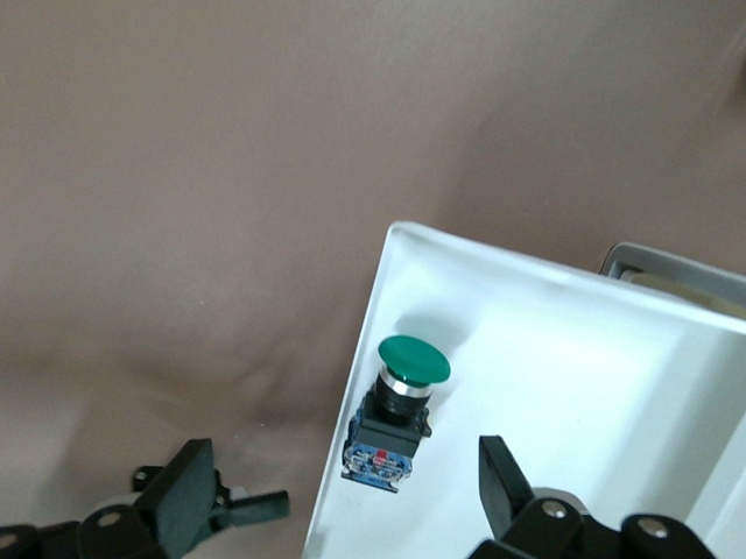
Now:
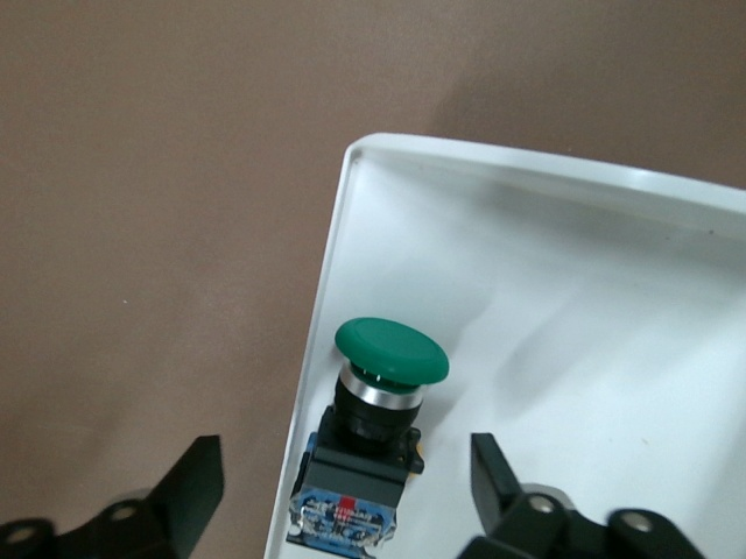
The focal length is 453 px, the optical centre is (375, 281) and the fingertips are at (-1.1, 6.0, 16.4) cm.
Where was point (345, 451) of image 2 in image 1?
[382, 421]
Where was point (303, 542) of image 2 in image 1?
[351, 477]
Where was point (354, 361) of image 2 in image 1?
[390, 366]
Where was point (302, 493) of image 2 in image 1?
[353, 447]
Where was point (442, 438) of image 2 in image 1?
[443, 414]
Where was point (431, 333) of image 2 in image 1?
[441, 347]
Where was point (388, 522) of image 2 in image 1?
[407, 466]
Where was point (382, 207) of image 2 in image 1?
[412, 265]
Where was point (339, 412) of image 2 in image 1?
[379, 397]
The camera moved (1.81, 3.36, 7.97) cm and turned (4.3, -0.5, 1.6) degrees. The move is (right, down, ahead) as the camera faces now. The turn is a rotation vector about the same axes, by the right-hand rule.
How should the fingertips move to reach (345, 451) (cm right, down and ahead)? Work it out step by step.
In image 1: (382, 421)
Lens distortion: small
Without the rotation = (382, 421) rotated by (-4.3, 0.5, -1.6) degrees = (391, 459)
Shift in x = 391 − 345 = 46 px
Pixels from centre = 391 − 375 = 16 px
Depth = (focal length × move right − pixels from centre × move ahead) / shift = (453 × 1.81 − 16 × 7.97) / 46 = (819.93 − 127.52) / 46 = 692.41 / 46 = 15.1 cm
Right of the camera = (x − centre x) × depth / focal length = (345 − 375) × 15.1 / 453 = -1.0 cm
Down from the camera = (y − centre y) × depth / focal length = (451 − 281) × 15.1 / 453 = 5.7 cm
From the fingertips = (right, down, depth) − fingertips = (-1.0, 5.7, 15.1) − (-1.1, 6.0, 16.4) = (0.1, -0.3, -1.3) cm
Is that point where the fingertips would close? yes
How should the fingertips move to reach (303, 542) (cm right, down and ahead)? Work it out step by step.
In image 1: (351, 477)
Lens distortion: small
Without the rotation = (351, 477) rotated by (-4.3, 0.5, -1.6) degrees = (360, 519)
Shift in x = 360 − 303 = 57 px
Pixels from centre = 360 − 375 = -15 px
Depth = (focal length × move right − pixels from centre × move ahead) / shift = (453 × 1.81 − (-15) × 7.97) / 57 = (819.93 − (-119.55)) / 57 = 939.48 / 57 = 16.5 cm
Right of the camera = (x − centre x) × depth / focal length = (303 − 375) × 16.5 / 453 = -2.6 cm
Down from the camera = (y − centre y) × depth / focal length = (542 − 281) × 16.5 / 453 = 9.5 cm
From the fingertips = (right, down, depth) − fingertips = (-2.6, 9.5, 16.5) − (-1.1, 6.0, 16.4) = (-1.5, 3.5, 0.1) cm
Is that point where the fingertips would close? no
